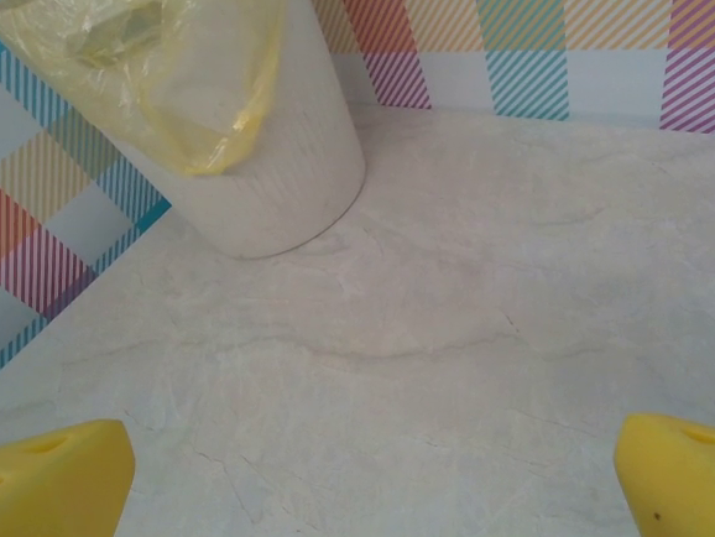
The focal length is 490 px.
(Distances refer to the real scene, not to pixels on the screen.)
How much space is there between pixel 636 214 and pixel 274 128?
32.1 centimetres

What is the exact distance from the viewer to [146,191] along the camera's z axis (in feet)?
2.399

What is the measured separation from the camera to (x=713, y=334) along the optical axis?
0.324 m

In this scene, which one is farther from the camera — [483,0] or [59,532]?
[483,0]

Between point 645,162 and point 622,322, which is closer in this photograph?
point 622,322

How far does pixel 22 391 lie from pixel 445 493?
48.7 cm

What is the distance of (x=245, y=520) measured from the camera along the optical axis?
0.359 metres

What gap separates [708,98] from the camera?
1.385 feet

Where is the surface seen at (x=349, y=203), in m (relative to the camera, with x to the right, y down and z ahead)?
(-0.009, -0.073, 0.546)

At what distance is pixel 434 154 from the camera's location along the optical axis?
1.838 ft

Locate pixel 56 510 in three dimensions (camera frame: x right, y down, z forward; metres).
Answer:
(-0.046, 0.037, 0.076)

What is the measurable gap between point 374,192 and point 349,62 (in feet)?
0.706

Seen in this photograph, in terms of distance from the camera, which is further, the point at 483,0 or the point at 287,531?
the point at 483,0

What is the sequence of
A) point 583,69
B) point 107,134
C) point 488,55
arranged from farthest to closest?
1. point 488,55
2. point 583,69
3. point 107,134

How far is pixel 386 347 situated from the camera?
0.413 metres

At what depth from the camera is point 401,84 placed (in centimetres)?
62.5

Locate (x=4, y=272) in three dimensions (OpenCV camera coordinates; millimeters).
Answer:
(-447, 5, 615)

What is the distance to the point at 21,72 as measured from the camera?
0.573 metres

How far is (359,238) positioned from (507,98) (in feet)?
0.776

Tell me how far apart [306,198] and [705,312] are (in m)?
0.353

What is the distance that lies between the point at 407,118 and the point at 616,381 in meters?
0.422

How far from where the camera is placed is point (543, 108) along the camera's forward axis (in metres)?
0.529

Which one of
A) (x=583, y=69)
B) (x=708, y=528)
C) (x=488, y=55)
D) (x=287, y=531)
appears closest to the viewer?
(x=708, y=528)
